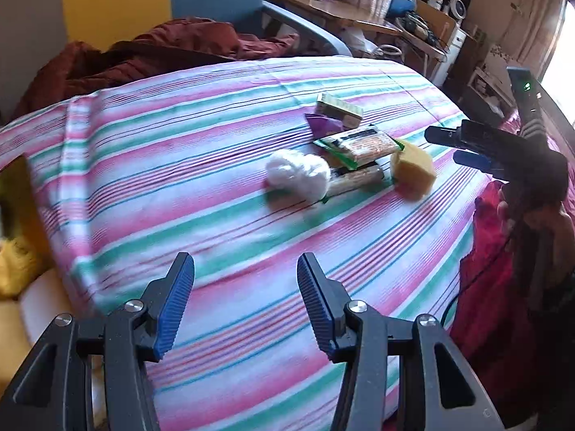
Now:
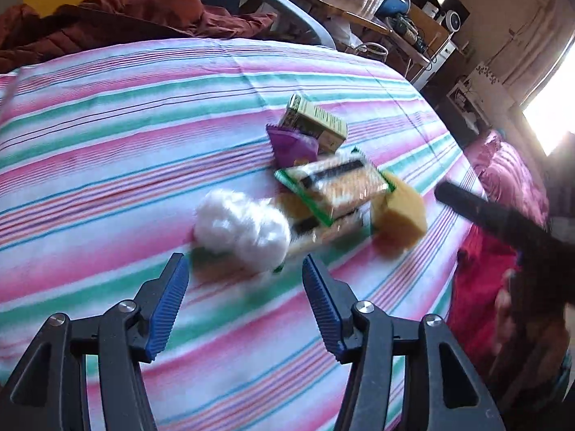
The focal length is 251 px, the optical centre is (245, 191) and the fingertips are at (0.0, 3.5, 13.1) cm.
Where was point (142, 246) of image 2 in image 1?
[233, 190]
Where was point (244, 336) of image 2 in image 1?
[306, 246]
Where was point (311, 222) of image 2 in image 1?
[344, 170]
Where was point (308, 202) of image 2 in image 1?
[339, 156]
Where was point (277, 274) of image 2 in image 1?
[326, 205]
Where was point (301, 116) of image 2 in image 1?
[327, 106]
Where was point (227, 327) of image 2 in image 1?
[294, 240]
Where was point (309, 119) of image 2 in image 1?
[333, 108]
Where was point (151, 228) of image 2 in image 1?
[238, 179]
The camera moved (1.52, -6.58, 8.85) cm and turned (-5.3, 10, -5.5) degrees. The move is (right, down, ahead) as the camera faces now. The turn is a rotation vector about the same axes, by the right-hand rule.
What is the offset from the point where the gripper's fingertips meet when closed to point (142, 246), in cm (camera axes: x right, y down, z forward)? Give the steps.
Same point in image 1: (233, 190)
Lens distortion: small
With the camera's turn undone = (233, 190) rotated by (5.3, -10, 5.5) degrees = (189, 163)
Parallax in y = 163 - 246 = -83 px
Pixels from centre = 163 - 191 = -28 px
Depth = (focal length * move down - pixels from centre * move ahead) / parallax = (251 * (-6.58) - (-28) * 8.85) / (-83) = (-1651.58 - (-247.8)) / (-83) = -1403.78 / (-83) = 16.9 cm
Right of the camera ~ -7.5 cm
Down from the camera ~ 4.0 cm
Offset = (right, down, depth) - fingertips = (-7.5, 4.0, 16.9) - (0.0, 3.5, 13.1) = (-7.5, 0.5, 3.8) cm
Between the fingers? no
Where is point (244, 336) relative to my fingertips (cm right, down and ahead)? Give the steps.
Same point in image 1: (306, 246)
Lens distortion: too large to triangulate
Estimated depth ~ 15.1 cm
Right of the camera ~ -0.1 cm
Down from the camera ~ 9.9 cm
Offset = (right, down, depth) - fingertips = (-0.1, 9.9, 15.1) - (0.0, 3.5, 13.1) = (-0.1, 6.4, 2.0) cm
Between the fingers? no
